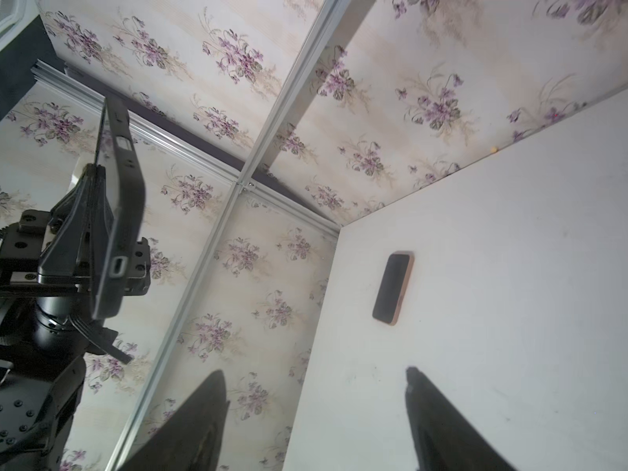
What's the distance to point (181, 66) from the camera position? Use inches. Use a full sentence.
The distance from the camera to point (181, 66) comes out to 24.9 inches.
How far off is point (616, 131) from whoever took this picture? Use inches. Use a full sentence.
Point (616, 131) is at a depth of 14.0 inches.
Compare point (36, 240) with point (335, 376): which one is closer to the camera? Use a full sentence.
In the depth comparison of point (36, 240) and point (335, 376), the closer one is point (36, 240).
How far into the scene is point (275, 333), counting from the camera? Use inches. Use a full sentence.
Seen from the camera, point (275, 333) lies at a depth of 33.0 inches.
Of point (271, 448) and point (594, 248), which has the smaller depth? Use a full sentence.
Between point (271, 448) and point (594, 248), the one closer to the camera is point (594, 248).
Give an estimate of the distance between point (181, 66) and point (36, 240). Use inches. Use a full sentence.
The distance from point (181, 66) to point (36, 240) is 22.6 inches.
